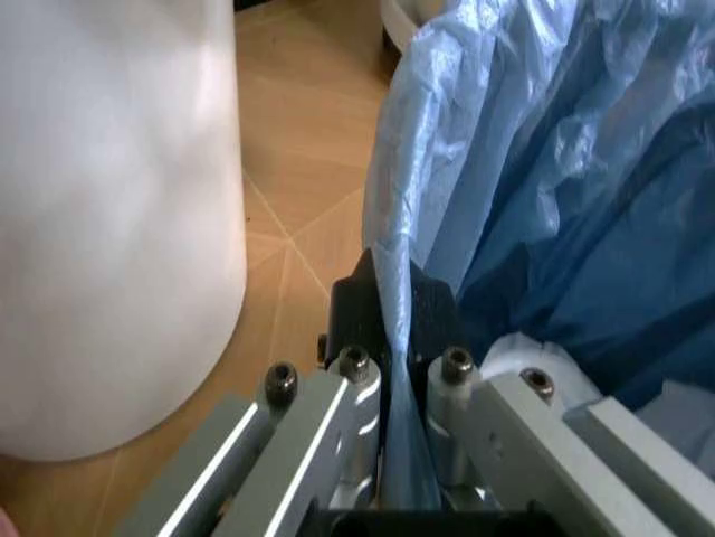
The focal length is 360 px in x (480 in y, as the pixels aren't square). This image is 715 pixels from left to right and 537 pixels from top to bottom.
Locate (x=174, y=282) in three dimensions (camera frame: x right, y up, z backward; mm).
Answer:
(-143, -7, -286)

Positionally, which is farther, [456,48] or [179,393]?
[179,393]

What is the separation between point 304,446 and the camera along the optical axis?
6.9 cm

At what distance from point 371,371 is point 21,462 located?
44.6 centimetres

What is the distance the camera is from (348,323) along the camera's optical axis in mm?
104

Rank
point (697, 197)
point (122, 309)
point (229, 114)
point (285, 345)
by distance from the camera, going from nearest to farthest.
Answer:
point (697, 197), point (122, 309), point (229, 114), point (285, 345)

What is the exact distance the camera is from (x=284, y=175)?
59.3 centimetres

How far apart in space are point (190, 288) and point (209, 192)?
6.7 cm

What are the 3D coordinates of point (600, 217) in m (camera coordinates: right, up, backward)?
(0.138, 0.022, -0.204)

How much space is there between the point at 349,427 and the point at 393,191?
2.06 inches

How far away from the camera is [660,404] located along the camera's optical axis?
0.206 metres

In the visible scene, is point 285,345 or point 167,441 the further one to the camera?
point 285,345

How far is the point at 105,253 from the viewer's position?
0.726ft

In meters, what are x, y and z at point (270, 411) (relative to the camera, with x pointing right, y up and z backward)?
(-0.021, -0.026, -0.089)

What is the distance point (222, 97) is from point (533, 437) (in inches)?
10.58

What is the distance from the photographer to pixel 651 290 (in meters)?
0.207

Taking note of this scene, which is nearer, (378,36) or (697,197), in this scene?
(697,197)

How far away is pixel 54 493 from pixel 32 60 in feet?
1.136

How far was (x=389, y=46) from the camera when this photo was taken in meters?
0.806

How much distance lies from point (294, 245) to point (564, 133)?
40.7cm

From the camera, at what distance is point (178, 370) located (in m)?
0.356

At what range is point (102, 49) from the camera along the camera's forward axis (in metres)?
0.168

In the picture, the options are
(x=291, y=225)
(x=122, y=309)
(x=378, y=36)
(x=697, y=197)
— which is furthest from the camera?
(x=378, y=36)
